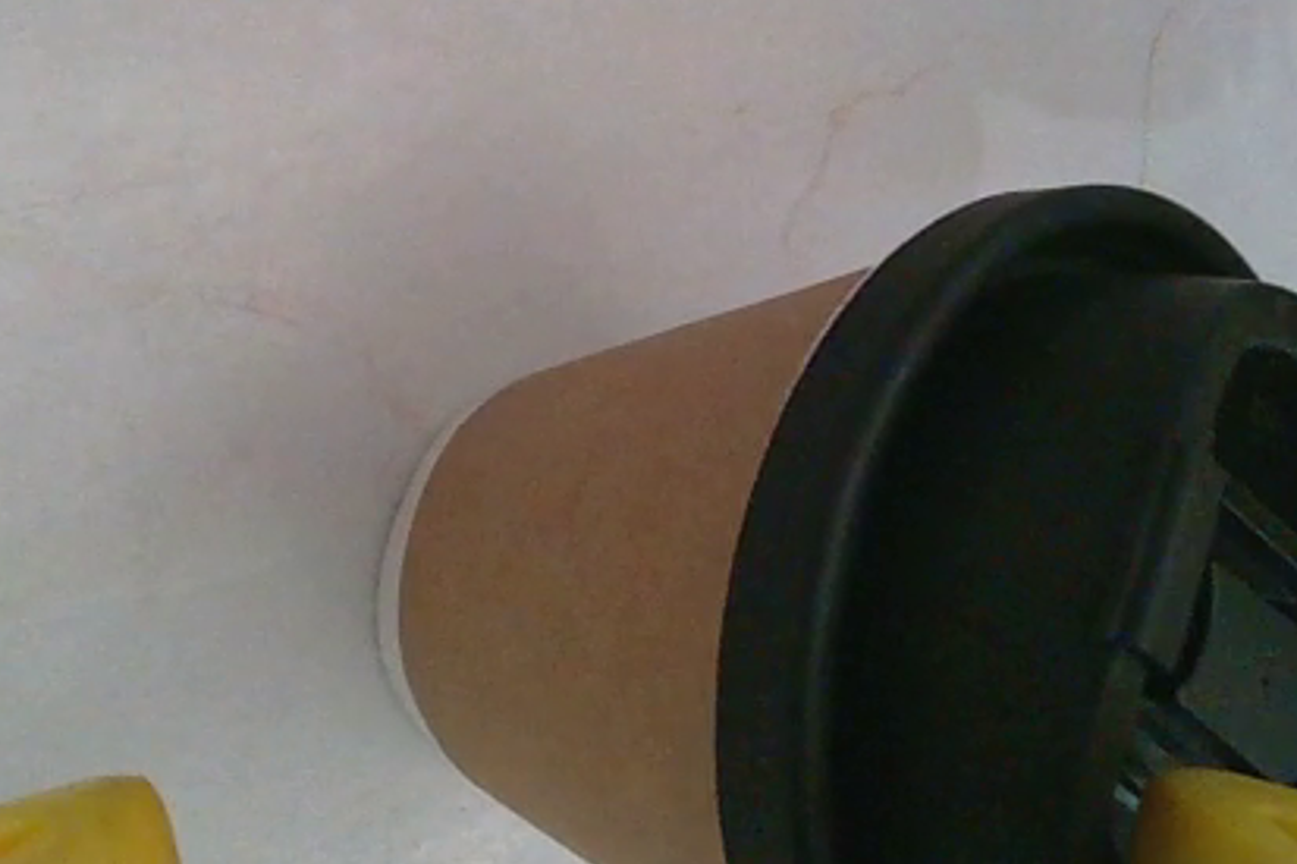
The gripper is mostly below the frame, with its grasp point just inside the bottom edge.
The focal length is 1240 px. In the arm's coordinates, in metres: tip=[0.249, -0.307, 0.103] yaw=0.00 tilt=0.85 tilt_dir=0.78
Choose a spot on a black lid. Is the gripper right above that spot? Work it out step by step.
Black lid: pixel (1078, 538)
Going straight down, the gripper lands at: (650, 838)
Gap right in the image ≈ 0.018 m
Gap up in the image ≈ 0.022 m
Image right, in the arm's axes = (cos(yaw), sin(yaw)) = (cos(0.00), sin(0.00)) = (1.000, 0.000)
Image up, in the arm's axes = (-sin(yaw), cos(yaw)) = (0.000, 1.000)
Move = gap right * image right + gap up * image up = 0.018 * (1.000, 0.000) + 0.022 * (0.000, 1.000) = (0.018, 0.022) m
New position = tip + move = (0.249, -0.307) + (0.018, 0.022) = (0.267, -0.285) m
Length of the move = sqrt(0.018^2 + 0.022^2) = 0.028 m
Lined up (within 0.02 m)? 0.028 >= 0.02, so no
